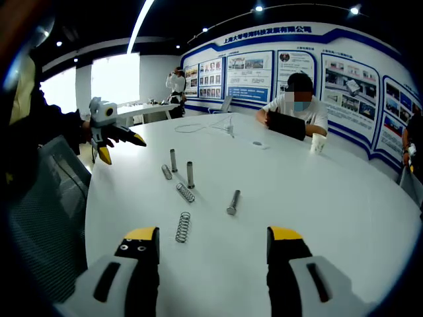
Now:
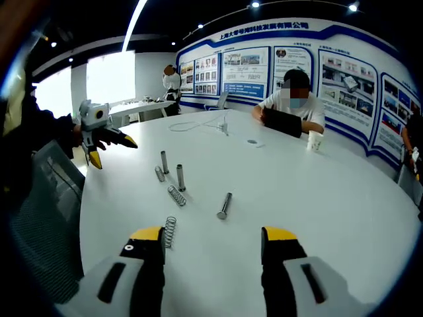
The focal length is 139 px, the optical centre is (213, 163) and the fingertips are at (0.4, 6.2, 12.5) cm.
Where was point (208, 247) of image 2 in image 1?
[218, 242]
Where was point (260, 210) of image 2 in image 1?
[266, 207]
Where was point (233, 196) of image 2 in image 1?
[241, 194]
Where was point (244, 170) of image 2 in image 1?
[250, 170]
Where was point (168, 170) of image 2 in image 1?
[176, 168]
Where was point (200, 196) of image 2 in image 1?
[209, 193]
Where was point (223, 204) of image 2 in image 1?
[231, 200]
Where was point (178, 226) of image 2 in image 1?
[191, 221]
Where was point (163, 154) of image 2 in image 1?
[172, 153]
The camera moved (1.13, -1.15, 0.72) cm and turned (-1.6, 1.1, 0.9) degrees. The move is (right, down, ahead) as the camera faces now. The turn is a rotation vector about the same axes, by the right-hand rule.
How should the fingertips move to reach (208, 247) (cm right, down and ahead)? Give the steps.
Match in image 1: (218, 242)
Lens distortion: too large to triangulate
Estimated depth ≈ 17.5 cm
Right of the camera ≈ -0.8 cm
Down from the camera ≈ 12.2 cm
Offset = (right, down, depth) - fingertips = (-0.8, 12.2, 17.5) - (0.4, 6.2, 12.5) = (-1.2, 6.0, 5.0) cm
Between the fingers? no
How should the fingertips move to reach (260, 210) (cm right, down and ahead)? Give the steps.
Match in image 1: (266, 207)
Lens distortion: small
With the camera's turn undone = (266, 207) rotated by (1.6, -1.1, -0.9) degrees = (263, 202)
Disparity in y = 202 - 210 = -8 px, too small to triangulate
Estimated depth ≈ 23.8 cm
Right of the camera ≈ 8.5 cm
Down from the camera ≈ 8.8 cm
Offset = (right, down, depth) - fingertips = (8.5, 8.8, 23.8) - (0.4, 6.2, 12.5) = (8.1, 2.6, 11.3) cm
Between the fingers? no
